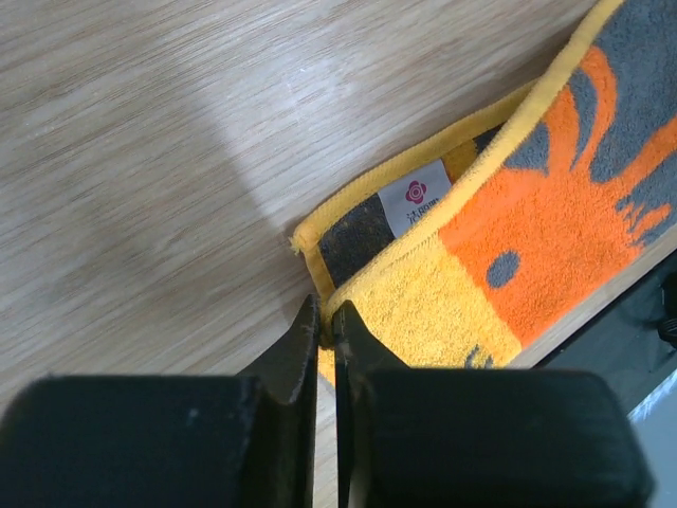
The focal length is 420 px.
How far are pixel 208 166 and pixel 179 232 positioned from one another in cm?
2.3

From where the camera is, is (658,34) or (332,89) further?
(658,34)

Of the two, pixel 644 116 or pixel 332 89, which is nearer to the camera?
pixel 332 89

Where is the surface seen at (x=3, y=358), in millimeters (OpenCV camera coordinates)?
(-99, 30, 121)

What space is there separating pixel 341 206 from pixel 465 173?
0.048m

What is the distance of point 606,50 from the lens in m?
0.170

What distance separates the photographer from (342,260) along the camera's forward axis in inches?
6.19

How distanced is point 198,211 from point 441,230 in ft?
0.308

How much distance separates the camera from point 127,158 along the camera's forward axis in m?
0.119

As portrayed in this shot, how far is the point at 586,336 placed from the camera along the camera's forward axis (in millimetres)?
253

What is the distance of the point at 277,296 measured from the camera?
15.4 centimetres

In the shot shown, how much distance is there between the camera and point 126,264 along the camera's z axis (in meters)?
0.128

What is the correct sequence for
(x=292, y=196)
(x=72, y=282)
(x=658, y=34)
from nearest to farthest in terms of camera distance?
1. (x=72, y=282)
2. (x=292, y=196)
3. (x=658, y=34)

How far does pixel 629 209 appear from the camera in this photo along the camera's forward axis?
0.687 feet

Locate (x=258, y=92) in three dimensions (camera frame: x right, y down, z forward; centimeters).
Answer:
(-2.5, -5.1, 12.9)

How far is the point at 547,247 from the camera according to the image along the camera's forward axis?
0.201m

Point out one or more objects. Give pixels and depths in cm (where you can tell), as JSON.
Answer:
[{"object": "yellow hem", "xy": [329, 324]}, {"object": "white label", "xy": [415, 198], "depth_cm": 16.3}]

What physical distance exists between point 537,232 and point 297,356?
15.1cm
